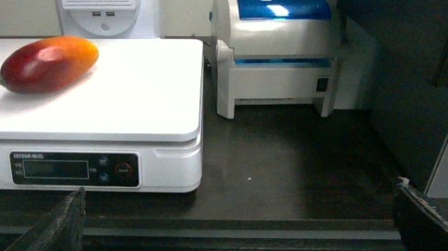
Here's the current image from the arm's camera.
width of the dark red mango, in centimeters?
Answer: 6.1cm.
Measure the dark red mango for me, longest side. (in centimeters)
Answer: 11.2cm.
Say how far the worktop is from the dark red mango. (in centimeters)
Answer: 29.8cm.
